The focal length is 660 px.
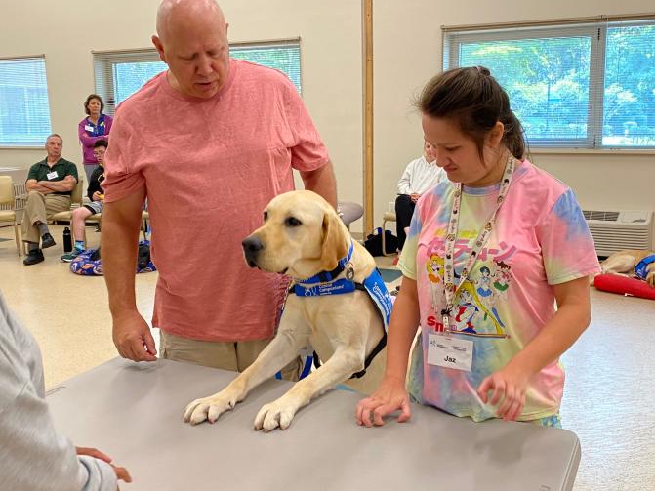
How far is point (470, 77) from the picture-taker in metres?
1.32

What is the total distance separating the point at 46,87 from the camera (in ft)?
31.4

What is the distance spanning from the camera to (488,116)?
132 cm

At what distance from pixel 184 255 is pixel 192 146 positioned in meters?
0.29

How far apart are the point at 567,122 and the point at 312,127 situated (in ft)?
18.3

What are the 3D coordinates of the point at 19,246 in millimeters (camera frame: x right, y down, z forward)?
(-3410, 11, 7331)

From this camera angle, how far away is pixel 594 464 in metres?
2.68

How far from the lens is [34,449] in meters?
0.74

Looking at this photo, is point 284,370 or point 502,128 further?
point 284,370

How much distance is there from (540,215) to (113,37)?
8633mm

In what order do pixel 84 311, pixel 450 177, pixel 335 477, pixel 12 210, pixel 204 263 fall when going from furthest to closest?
1. pixel 12 210
2. pixel 84 311
3. pixel 204 263
4. pixel 450 177
5. pixel 335 477

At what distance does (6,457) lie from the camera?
0.72m

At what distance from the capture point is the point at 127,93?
9247mm

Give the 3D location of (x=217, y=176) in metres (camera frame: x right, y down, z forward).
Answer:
(-0.28, -0.18, 1.71)

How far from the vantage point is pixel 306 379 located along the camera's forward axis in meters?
1.51

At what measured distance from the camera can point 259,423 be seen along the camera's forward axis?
1.36 m

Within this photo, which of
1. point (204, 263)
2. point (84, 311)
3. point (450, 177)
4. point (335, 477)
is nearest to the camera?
point (335, 477)

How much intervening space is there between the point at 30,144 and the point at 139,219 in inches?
361

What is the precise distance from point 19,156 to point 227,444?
9999mm

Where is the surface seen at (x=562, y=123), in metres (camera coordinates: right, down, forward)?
(2.41, -1.25, 6.81)

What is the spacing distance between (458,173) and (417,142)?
5.94 meters

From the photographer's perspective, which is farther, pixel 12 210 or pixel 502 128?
pixel 12 210

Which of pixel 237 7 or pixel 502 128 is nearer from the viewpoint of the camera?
pixel 502 128
